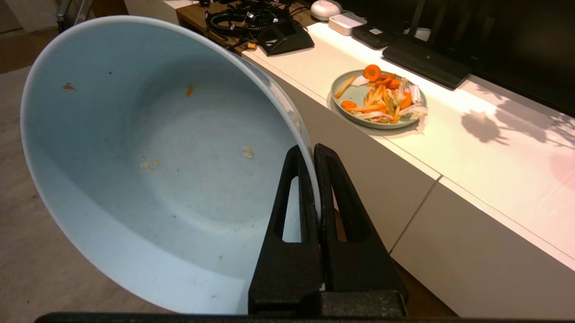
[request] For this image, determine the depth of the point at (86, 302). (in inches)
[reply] About 28.8 in.
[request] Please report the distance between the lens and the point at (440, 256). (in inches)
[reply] About 22.9 in.
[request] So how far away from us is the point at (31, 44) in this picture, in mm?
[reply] About 1657 mm.
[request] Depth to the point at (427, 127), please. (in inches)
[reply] About 22.9 in.
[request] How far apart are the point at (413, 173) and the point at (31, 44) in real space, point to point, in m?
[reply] About 2.175 m.
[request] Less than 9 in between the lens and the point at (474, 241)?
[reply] No.
